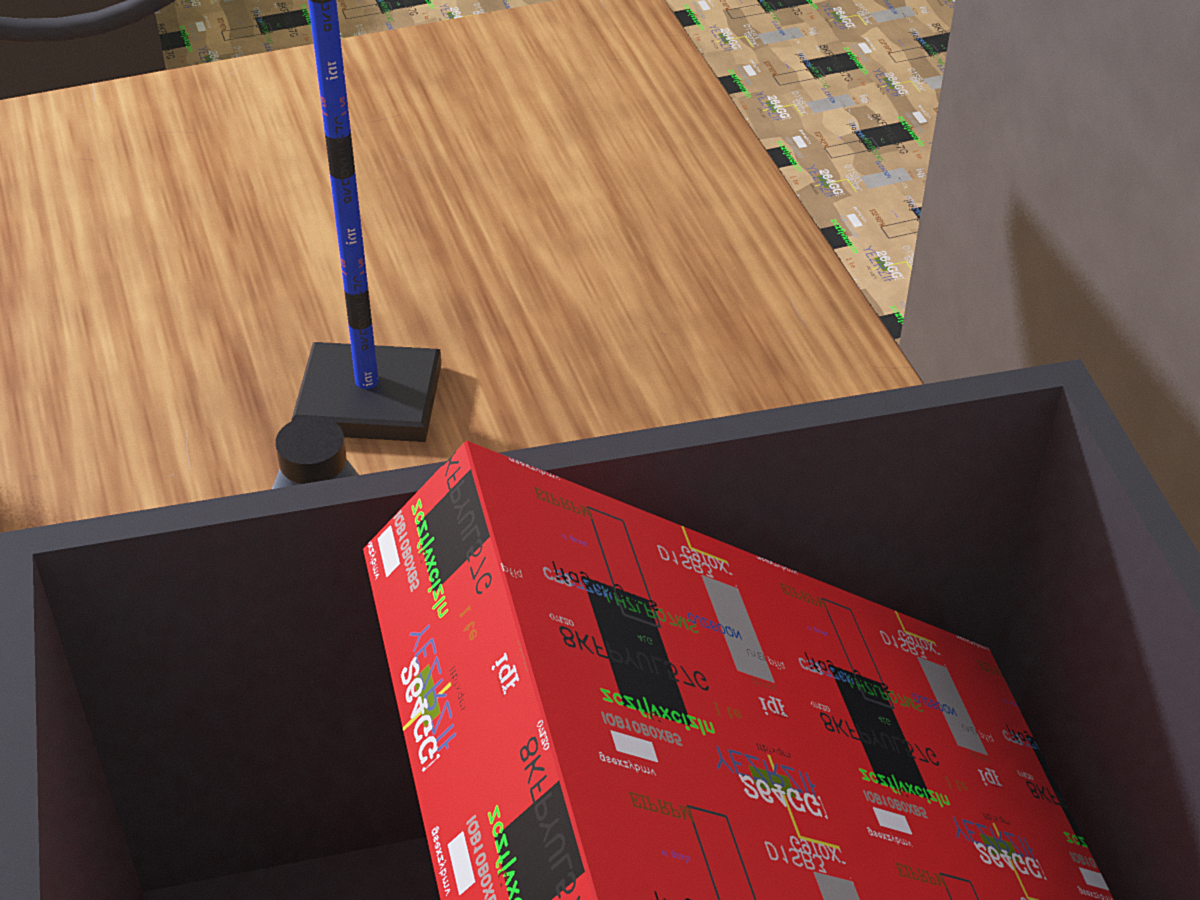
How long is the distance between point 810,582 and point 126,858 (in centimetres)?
30.1

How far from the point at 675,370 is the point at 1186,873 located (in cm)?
44.4

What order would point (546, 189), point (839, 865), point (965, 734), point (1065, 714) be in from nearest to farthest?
point (839, 865) → point (965, 734) → point (1065, 714) → point (546, 189)

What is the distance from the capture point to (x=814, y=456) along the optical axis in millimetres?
683

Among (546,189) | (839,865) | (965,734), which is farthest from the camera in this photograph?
(546,189)

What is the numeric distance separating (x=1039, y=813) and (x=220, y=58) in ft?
7.50

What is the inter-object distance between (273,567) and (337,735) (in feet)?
0.35

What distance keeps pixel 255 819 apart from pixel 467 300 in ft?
1.26

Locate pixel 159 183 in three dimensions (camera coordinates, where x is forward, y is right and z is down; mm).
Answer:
(1130, -270, -164)

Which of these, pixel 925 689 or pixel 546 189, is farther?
pixel 546 189

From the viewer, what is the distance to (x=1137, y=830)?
0.68 meters

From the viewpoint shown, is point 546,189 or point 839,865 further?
point 546,189

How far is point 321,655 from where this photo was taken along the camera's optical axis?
2.291 ft

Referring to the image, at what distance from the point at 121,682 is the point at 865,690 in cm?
27.3

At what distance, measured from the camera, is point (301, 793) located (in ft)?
2.48

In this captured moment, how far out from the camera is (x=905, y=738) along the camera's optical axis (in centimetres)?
64.5

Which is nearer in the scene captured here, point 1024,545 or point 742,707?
point 742,707

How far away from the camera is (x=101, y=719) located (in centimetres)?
69.5

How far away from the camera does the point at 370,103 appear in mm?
1190

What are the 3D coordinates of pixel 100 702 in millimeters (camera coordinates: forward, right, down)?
(688, -187, 94)

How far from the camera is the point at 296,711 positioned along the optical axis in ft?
2.36

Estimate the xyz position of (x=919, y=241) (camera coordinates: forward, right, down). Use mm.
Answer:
(1572, 273, -178)

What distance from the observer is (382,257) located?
1.08m
